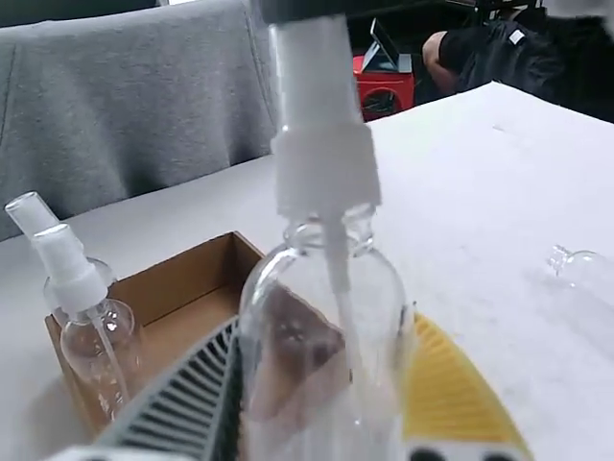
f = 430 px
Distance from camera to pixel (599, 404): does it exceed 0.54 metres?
No.
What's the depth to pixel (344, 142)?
Somewhere near 0.088 metres.
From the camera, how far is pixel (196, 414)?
It's roughly 0.085 metres from the lens.
